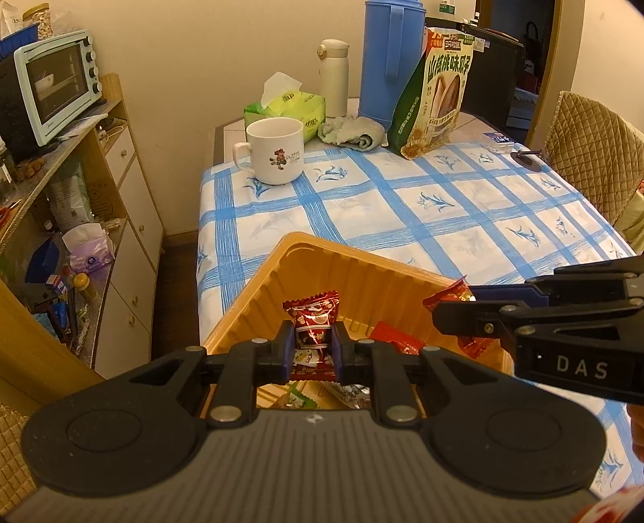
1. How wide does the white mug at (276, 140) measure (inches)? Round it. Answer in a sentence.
A grasp on the white mug at (276, 140) requires a jaw opening of about 4 inches.
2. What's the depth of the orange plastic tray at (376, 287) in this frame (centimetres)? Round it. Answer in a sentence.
Measured from the camera, the orange plastic tray at (376, 287) is 26 centimetres away.
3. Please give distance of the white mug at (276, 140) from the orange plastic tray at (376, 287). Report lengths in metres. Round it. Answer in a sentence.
distance from the white mug at (276, 140) to the orange plastic tray at (376, 287) is roughly 0.25 metres
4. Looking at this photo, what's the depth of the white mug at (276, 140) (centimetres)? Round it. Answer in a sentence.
From the lens, the white mug at (276, 140) is about 38 centimetres away.
